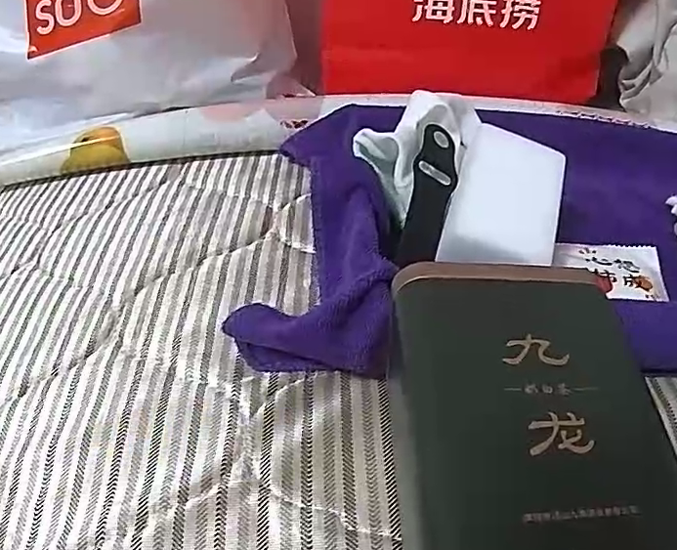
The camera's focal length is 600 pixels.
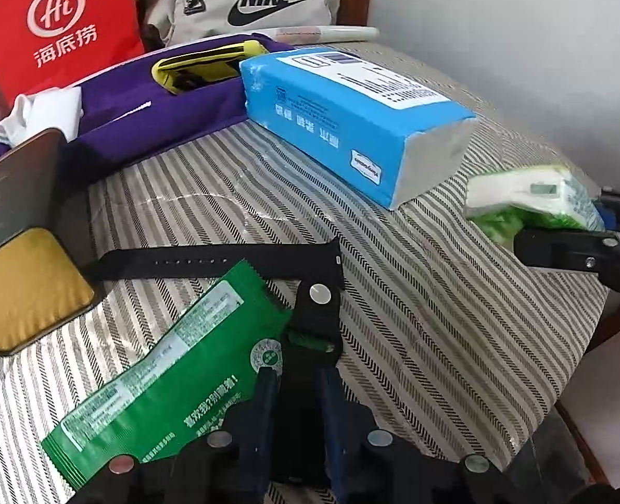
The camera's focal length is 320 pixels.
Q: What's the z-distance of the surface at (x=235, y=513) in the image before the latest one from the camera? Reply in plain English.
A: From the lens, the surface at (x=235, y=513) in the image before the latest one is about 8.0 inches away.
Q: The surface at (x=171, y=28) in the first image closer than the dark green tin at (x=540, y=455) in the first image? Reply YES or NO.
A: NO
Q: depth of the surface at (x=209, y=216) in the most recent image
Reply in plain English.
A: Measured from the camera, the surface at (x=209, y=216) in the most recent image is 7.1 inches away.
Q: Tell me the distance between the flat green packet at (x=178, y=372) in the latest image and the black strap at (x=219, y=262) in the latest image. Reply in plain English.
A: The 3D distance between the flat green packet at (x=178, y=372) in the latest image and the black strap at (x=219, y=262) in the latest image comes to 2.4 inches.
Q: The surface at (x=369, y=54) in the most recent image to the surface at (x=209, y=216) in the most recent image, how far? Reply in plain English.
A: The real-world distance between the surface at (x=369, y=54) in the most recent image and the surface at (x=209, y=216) in the most recent image is approximately 17.1 inches.
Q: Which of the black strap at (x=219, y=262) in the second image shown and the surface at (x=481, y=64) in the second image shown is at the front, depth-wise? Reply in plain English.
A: Between the surface at (x=481, y=64) in the second image shown and the black strap at (x=219, y=262) in the second image shown, the nearer to the camera turns out to be the black strap at (x=219, y=262) in the second image shown.
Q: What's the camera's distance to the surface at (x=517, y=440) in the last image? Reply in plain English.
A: Measured from the camera, the surface at (x=517, y=440) in the last image is 4.3 inches away.
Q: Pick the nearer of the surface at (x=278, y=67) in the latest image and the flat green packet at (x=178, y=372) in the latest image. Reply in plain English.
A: Between the surface at (x=278, y=67) in the latest image and the flat green packet at (x=178, y=372) in the latest image, the one more in the foreground is the flat green packet at (x=178, y=372) in the latest image.
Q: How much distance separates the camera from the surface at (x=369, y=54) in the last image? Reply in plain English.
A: The picture puts the surface at (x=369, y=54) in the last image at a depth of 17.6 inches.
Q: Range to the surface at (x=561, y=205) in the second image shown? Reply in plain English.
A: In camera coordinates, the surface at (x=561, y=205) in the second image shown has a depth of 3.5 inches.
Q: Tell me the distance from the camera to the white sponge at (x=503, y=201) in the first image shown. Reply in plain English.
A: Looking through the camera, the white sponge at (x=503, y=201) in the first image shown is about 10.9 inches away.
